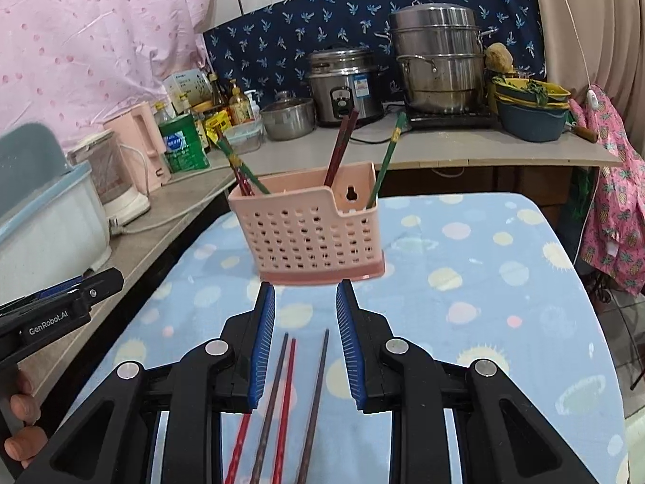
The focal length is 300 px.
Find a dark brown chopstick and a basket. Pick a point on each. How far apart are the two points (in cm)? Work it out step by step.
Dark brown chopstick: pixel (320, 374), depth ≈ 28.6 cm
Basket: pixel (307, 232), depth ≈ 37.2 cm
Offset in the image plane ≈ 15.0 cm
Depth offset = 37.2 - 28.6 = 8.6 cm
Straight-line distance = sqrt(offset in the image plane^2 + depth offset^2) = sqrt(15.0^2 + 8.6^2) = 17.3 cm
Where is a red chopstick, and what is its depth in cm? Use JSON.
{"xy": [241, 445], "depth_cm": 22.4}
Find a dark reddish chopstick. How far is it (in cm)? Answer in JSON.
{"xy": [291, 357], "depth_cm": 31.2}
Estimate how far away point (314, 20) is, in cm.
98.5
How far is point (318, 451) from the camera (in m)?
0.210
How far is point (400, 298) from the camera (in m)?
0.351
